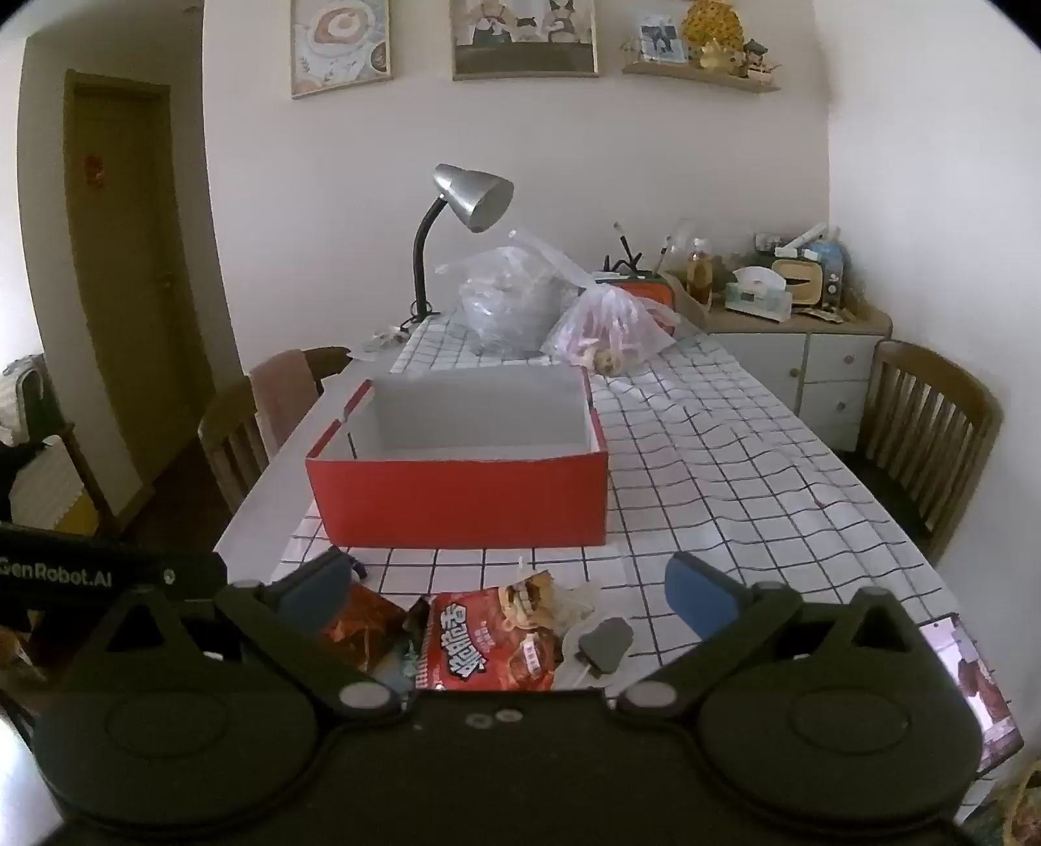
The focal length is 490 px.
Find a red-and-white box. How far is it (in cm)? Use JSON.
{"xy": [540, 471], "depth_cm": 41.8}
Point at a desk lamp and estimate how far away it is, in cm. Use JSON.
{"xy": [479, 198], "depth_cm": 90.5}
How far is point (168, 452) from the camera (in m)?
2.232
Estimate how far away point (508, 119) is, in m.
1.081
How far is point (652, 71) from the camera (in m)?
0.984
